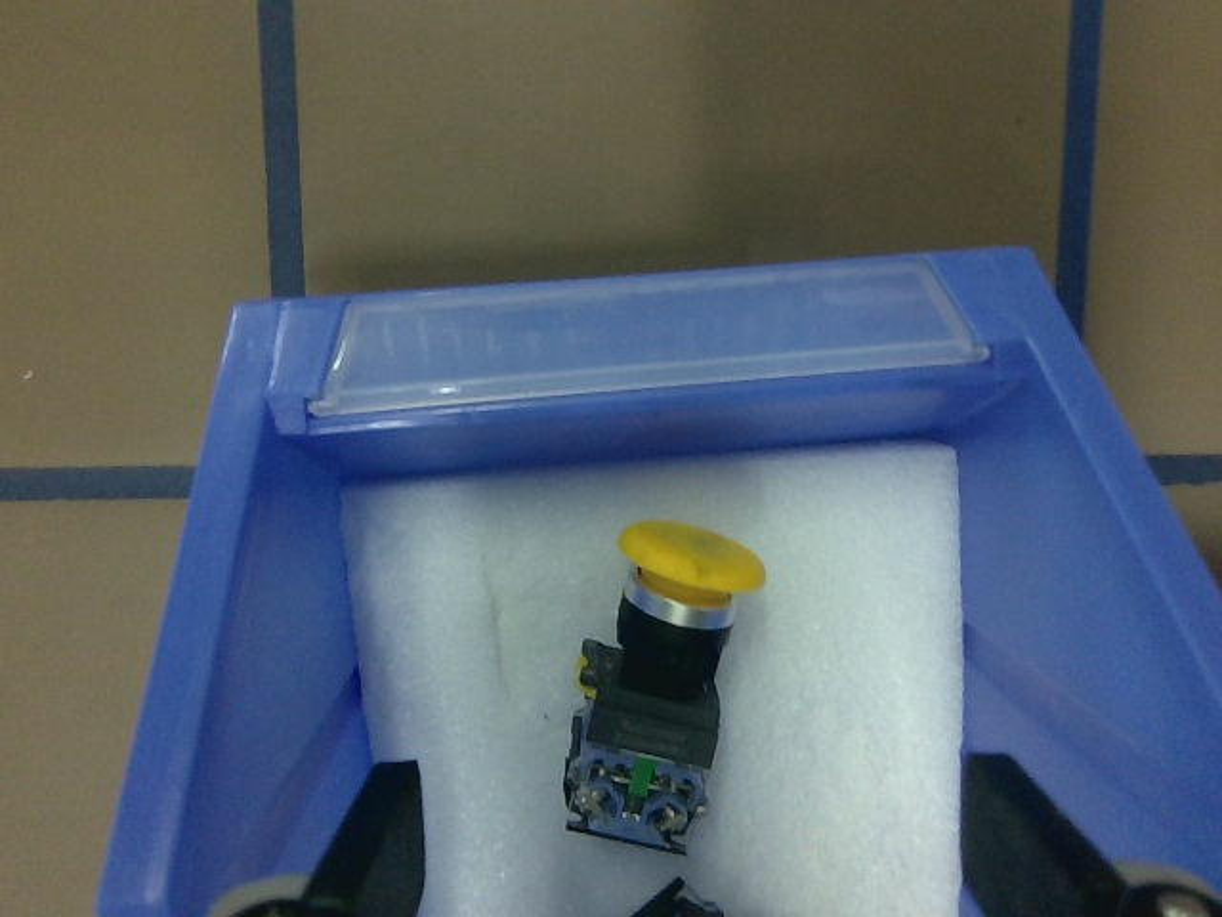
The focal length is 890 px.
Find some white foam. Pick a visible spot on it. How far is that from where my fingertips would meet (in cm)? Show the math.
Where the fingertips would meet: at (684, 779), depth: about 16.0 cm
White foam: at (485, 574), depth: about 24.6 cm
Ahead = object depth - fingertip depth = 24.6 - 16.0 = 8.6 cm
Right of the fingertips: about -4.9 cm
Down from the fingertips: about -2.6 cm
Total distance = sqrt(ahead^2 + right^2 + down^2) = sqrt(8.6^2 + (-4.9)^2 + (-2.6)^2) = 10.2 cm
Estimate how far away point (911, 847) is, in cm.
26.3
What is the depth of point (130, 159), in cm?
25.4
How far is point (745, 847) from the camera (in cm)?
26.0
